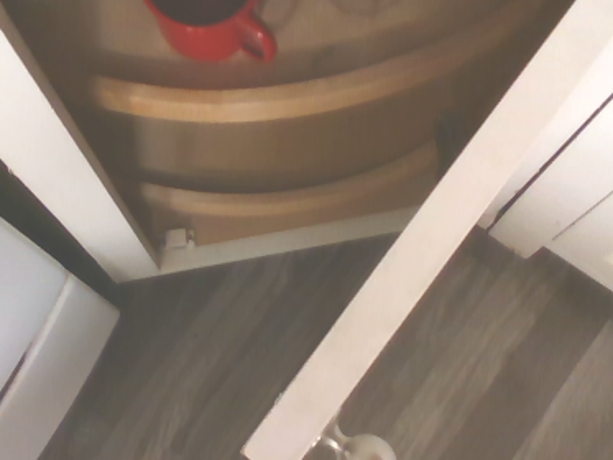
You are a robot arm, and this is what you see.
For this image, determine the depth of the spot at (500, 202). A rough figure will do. Around 109 centimeters.
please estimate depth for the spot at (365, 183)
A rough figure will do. That's 104 centimeters.
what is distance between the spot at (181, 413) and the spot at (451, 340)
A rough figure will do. They're about 32 centimeters apart.
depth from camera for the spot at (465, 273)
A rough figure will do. 117 centimeters from the camera.
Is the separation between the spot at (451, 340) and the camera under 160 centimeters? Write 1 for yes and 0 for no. 1
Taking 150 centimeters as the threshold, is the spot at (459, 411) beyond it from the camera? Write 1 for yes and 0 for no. 0
